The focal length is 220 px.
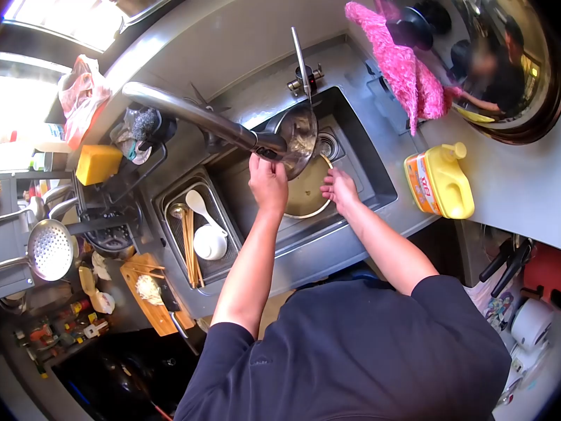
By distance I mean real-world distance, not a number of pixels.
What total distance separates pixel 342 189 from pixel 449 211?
0.828 ft

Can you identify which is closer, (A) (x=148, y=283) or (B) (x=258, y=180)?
(B) (x=258, y=180)

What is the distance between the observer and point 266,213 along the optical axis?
0.45m

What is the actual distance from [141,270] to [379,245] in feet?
2.64

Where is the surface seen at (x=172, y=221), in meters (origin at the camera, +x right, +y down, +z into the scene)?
(-0.371, 0.039, 0.680)

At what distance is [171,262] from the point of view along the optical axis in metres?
0.67

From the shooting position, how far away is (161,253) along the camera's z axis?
66.7 cm

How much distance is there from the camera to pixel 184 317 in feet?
2.14

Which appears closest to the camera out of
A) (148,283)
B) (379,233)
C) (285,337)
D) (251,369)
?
(251,369)

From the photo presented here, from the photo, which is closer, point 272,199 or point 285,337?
point 285,337

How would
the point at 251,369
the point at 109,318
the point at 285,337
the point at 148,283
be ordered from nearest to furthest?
the point at 251,369 < the point at 285,337 < the point at 148,283 < the point at 109,318

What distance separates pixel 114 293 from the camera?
0.78 m

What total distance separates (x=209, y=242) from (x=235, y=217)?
5.76 inches

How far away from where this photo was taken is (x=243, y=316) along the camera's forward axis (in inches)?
13.45

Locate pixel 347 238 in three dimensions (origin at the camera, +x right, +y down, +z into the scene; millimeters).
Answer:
(175, 72, 543)

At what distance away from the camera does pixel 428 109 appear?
212 mm

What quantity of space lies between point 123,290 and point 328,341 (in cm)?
100.4

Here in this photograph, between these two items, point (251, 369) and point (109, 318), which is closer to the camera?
point (251, 369)

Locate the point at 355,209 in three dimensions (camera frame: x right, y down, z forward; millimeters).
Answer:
(168, -2, 462)

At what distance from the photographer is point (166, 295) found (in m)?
0.66

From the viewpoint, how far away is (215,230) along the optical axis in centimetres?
65.4

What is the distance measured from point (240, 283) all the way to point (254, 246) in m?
0.08

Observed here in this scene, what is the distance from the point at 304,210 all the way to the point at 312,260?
47.3 cm
